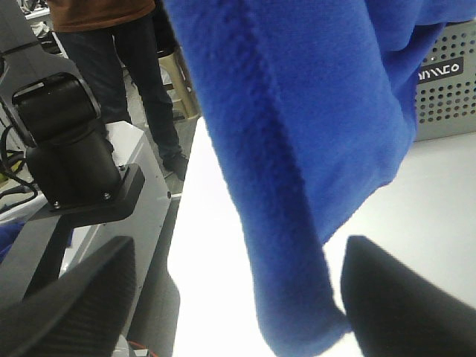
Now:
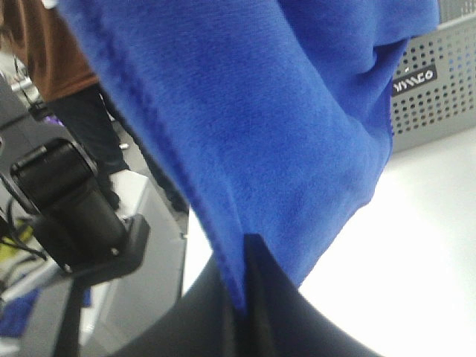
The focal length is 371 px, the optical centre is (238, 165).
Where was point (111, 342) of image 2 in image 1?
hidden
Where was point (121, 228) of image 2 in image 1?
[116, 174]
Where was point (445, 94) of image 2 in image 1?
[466, 91]
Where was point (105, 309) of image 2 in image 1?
[83, 252]
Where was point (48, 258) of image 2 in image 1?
[38, 192]
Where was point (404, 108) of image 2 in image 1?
[423, 99]
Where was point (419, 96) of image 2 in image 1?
[441, 88]
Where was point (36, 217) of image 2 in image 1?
[32, 149]
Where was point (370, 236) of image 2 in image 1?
[367, 220]
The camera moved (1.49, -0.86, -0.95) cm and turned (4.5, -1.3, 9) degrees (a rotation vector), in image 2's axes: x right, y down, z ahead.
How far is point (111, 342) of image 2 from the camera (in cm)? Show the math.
In image 1: hidden, so can't triangulate
Depth by eye ≈ 89.7 cm
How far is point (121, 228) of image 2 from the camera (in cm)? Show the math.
In image 1: (116, 174)
Lens distortion: small
Without the rotation = (116, 174) rotated by (-4.5, 1.3, -9) degrees = (130, 221)
Shift in x = 130 - 121 = 9 px, too small to triangulate
Depth by eye ≈ 47.8 cm
